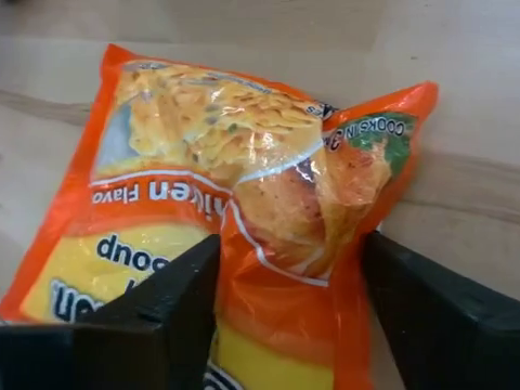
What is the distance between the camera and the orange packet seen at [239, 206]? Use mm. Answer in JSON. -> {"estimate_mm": 94}
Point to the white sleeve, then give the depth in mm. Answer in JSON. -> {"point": null, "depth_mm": null}
